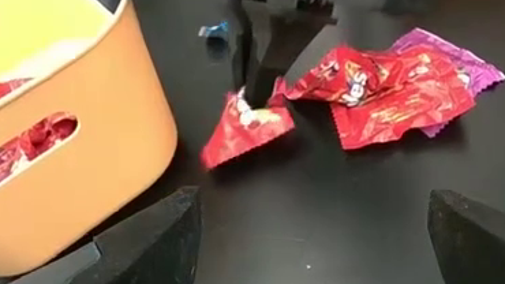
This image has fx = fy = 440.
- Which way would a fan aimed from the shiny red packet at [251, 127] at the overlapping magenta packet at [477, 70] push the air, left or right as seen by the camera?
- right
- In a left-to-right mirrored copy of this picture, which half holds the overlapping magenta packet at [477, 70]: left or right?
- left
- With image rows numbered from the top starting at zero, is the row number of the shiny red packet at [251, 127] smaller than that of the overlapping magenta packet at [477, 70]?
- no
